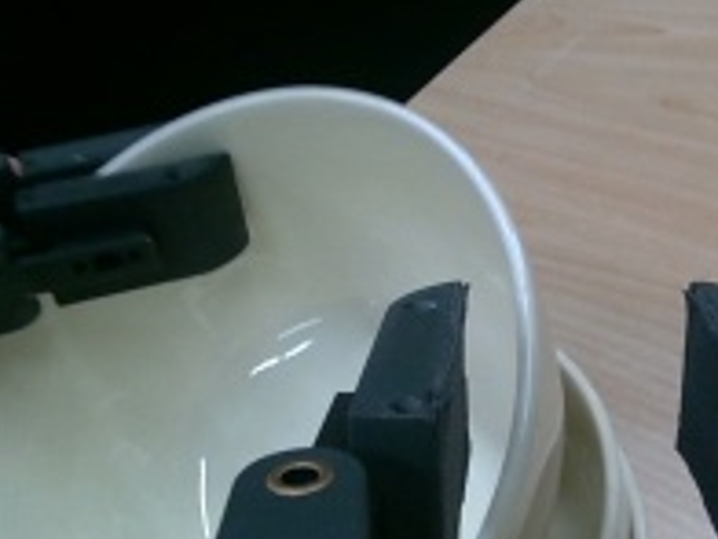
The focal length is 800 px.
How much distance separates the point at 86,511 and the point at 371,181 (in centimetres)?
8.6

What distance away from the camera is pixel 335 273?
18.0cm

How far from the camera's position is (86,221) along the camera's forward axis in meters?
0.156

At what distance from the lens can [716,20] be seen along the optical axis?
0.380 meters

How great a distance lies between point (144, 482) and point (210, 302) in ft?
0.134

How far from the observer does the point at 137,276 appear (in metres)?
0.163

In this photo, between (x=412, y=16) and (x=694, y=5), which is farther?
(x=412, y=16)

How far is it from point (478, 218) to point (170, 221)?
5.9 cm

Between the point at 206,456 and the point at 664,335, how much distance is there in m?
0.158

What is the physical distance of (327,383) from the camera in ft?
0.587

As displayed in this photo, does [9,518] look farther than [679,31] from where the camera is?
No

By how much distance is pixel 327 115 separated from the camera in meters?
0.163

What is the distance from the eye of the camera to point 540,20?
47.1cm

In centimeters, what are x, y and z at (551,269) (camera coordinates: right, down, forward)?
(7.8, 0.0, 31.3)

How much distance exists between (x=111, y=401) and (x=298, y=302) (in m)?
0.044

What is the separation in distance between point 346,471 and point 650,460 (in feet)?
0.619

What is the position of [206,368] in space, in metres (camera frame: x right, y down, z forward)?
(-0.033, 0.022, 0.187)

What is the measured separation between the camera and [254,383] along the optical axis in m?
0.186

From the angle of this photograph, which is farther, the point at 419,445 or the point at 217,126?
the point at 217,126

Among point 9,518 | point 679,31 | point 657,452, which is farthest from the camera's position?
point 679,31

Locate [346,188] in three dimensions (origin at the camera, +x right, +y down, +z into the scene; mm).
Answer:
(-2, -17, 173)

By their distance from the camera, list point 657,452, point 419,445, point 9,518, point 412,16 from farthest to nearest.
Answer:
point 412,16
point 657,452
point 9,518
point 419,445

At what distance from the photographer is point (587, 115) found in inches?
14.86
